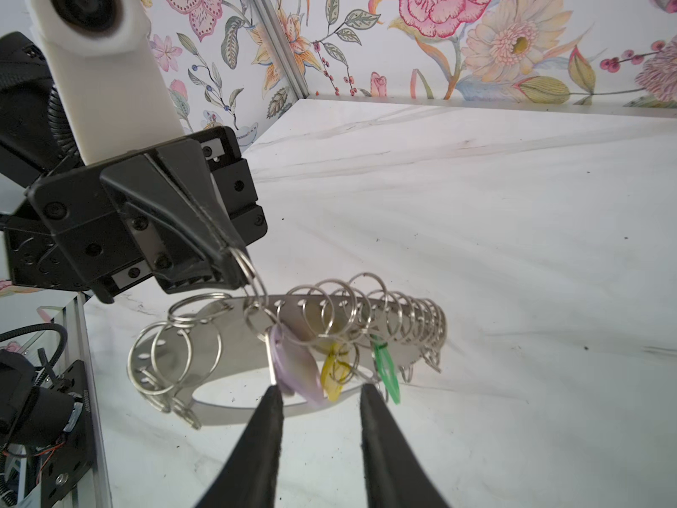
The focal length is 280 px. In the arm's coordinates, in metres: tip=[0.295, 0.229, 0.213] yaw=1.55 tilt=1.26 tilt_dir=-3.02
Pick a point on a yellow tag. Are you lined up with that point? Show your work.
Yellow tag: pixel (333, 388)
Going straight down, the gripper lands at: (412, 475)
Error right in the picture ≈ -0.001 m
Error up in the picture ≈ 0.010 m
Picture right, in the arm's axes = (cos(yaw), sin(yaw)) = (cos(1.55), sin(1.55)) = (0.021, 1.000)
Picture up, in the arm's axes = (-sin(yaw), cos(yaw)) = (-1.000, 0.021)
Move = error right * picture right + error up * picture up = -0.001 * (0.021, 1.000) + 0.010 * (-1.000, 0.021) = (-0.010, -0.001) m
Target = tip + move = (0.295, 0.229) + (-0.010, -0.001) = (0.285, 0.228) m
Length of the move = sqrt((-0.010)^2 + (-0.001)^2) = 0.010 m
Lined up (within 0.02 m)? 0.010 < 0.02, so yes
